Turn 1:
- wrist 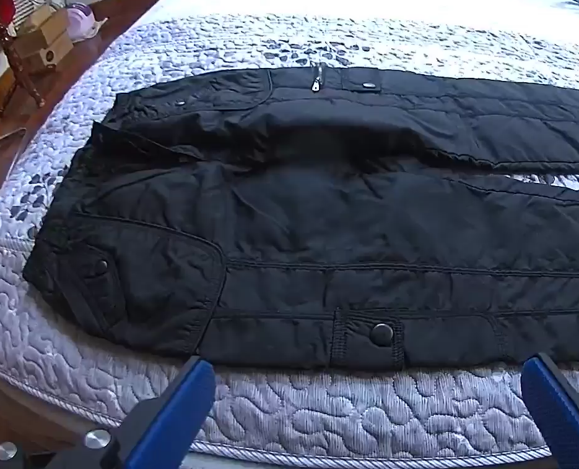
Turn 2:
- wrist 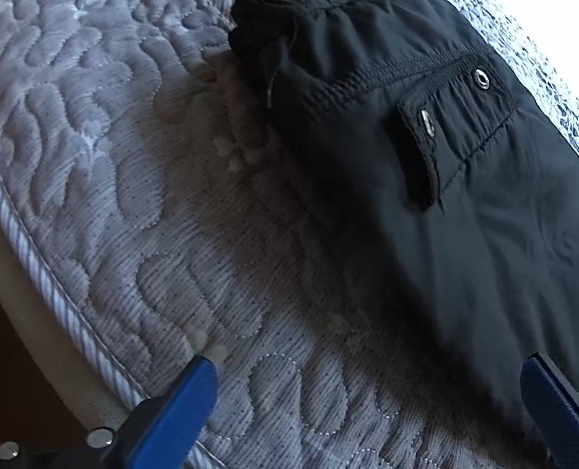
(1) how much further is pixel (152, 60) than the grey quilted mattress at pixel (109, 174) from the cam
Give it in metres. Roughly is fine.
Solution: 0.03 metres.
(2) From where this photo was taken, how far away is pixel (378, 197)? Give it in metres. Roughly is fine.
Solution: 0.13 metres.
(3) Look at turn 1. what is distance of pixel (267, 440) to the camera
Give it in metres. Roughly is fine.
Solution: 0.24 metres.
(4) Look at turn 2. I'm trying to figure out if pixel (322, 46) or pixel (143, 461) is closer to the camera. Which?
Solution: Pixel (143, 461).
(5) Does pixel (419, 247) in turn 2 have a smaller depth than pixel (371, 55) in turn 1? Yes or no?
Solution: Yes.
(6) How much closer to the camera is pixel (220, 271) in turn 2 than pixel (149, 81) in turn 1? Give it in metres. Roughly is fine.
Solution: 0.44 metres.
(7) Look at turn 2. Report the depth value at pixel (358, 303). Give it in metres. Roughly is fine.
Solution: 0.16 metres.
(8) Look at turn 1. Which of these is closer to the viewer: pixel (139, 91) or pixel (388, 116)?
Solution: Pixel (388, 116).
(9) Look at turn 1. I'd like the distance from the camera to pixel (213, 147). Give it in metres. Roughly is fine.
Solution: 0.39 metres.
